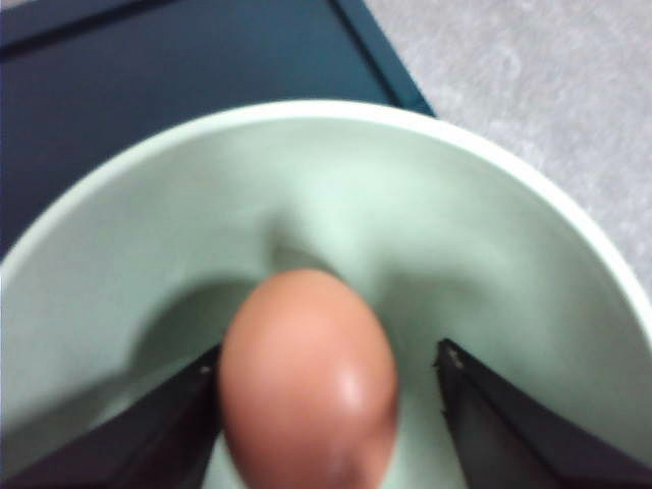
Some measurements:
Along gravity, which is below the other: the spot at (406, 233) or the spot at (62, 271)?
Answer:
the spot at (406, 233)
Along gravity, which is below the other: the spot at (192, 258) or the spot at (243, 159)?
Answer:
the spot at (192, 258)
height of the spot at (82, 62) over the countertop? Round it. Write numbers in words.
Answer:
zero centimetres
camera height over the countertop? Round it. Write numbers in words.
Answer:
fifteen centimetres
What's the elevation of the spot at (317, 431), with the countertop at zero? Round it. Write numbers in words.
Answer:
five centimetres
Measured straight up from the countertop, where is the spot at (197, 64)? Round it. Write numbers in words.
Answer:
zero centimetres
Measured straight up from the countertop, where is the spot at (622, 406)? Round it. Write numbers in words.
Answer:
six centimetres
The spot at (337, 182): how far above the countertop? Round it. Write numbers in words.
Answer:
four centimetres
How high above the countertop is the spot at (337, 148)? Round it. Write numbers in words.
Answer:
five centimetres
